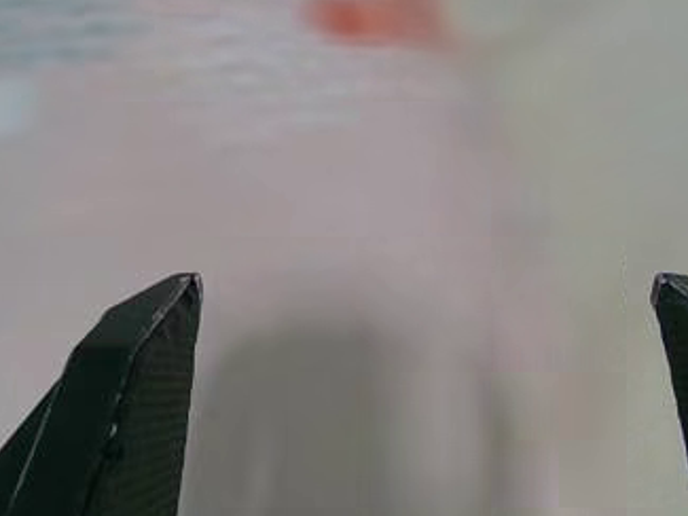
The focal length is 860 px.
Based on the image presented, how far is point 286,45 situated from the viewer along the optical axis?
0.277m

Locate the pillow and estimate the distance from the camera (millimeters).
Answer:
(102,58), 269 millimeters

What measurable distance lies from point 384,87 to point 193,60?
0.062m

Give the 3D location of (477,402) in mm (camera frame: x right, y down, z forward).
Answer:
(36, 39, 232)

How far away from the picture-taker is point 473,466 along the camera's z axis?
223 millimetres

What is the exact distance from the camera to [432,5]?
32.0cm

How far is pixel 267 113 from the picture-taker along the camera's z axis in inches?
10.35

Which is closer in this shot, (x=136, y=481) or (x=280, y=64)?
(x=136, y=481)

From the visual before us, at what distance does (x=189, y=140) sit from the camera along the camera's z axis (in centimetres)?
25.5

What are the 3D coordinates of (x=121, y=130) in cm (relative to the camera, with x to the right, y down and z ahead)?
(-6.7, -3.9, 25.6)

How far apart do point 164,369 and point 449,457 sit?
13.9cm

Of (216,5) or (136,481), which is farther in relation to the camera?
(216,5)

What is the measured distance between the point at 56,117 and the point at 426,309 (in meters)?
0.126

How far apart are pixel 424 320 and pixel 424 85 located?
8.9cm

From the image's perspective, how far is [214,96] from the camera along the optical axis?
0.264 m

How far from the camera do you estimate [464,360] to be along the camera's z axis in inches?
9.32

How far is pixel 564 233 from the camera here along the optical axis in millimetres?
378
